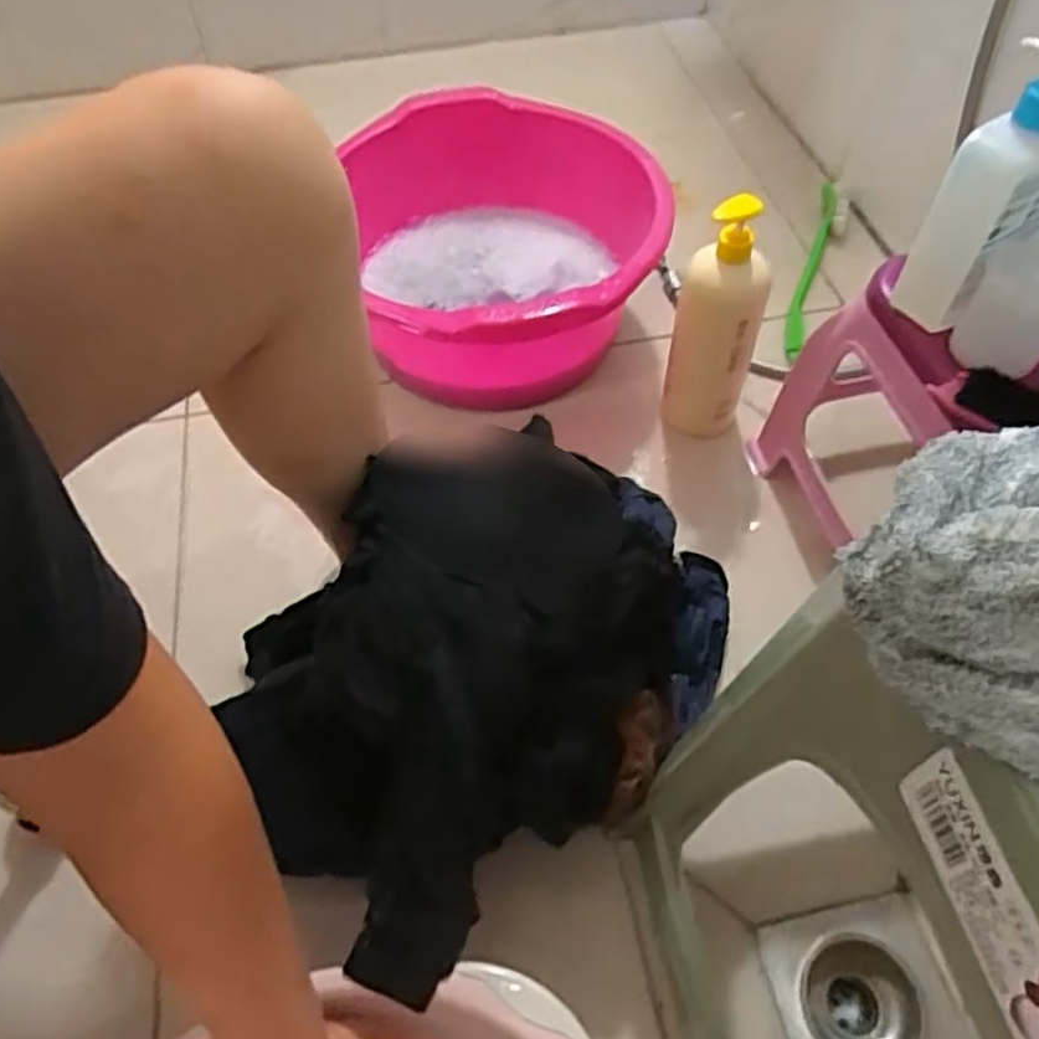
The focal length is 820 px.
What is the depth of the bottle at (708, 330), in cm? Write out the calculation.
Opposite edges: (748, 192), (684, 434)
True size ≈ 24.5 cm
Size in the image = √((748 - 684)² + (434 - 192)²) = 250 px
Distance = focal length · true size / size in the image = 820 · 24.5 / 250 = 80.4 cm
